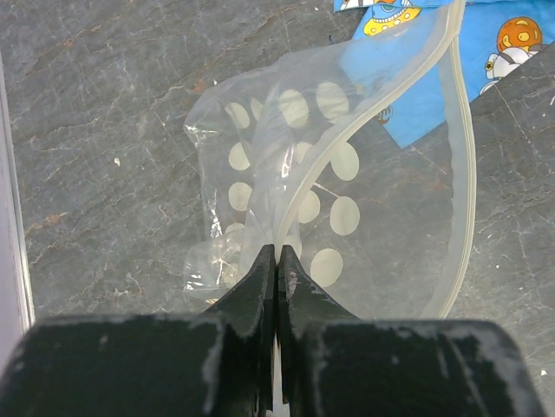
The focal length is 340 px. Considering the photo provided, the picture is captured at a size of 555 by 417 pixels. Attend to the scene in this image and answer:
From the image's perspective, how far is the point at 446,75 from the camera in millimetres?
299

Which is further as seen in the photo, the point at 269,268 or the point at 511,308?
the point at 511,308

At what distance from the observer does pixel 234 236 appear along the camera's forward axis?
0.34 m

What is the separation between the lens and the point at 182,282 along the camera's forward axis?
36.5cm

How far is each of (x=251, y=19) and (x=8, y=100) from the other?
325 millimetres

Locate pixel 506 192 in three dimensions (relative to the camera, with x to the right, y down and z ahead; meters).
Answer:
(0.194, -0.013, 0.291)

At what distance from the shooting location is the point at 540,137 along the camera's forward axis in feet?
0.93

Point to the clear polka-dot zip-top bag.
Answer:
[295,174]

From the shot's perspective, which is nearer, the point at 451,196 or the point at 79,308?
the point at 451,196

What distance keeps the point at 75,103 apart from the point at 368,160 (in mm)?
342

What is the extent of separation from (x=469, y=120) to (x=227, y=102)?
22.9 cm

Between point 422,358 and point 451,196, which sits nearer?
point 422,358

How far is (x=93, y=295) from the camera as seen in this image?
0.39 m

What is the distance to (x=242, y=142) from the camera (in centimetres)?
34.3

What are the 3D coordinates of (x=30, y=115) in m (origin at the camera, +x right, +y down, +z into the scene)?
(-0.309, -0.113, 0.409)

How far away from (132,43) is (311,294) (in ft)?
1.29

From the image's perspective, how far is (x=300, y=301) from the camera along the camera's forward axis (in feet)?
0.28

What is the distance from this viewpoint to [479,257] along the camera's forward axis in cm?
29.7
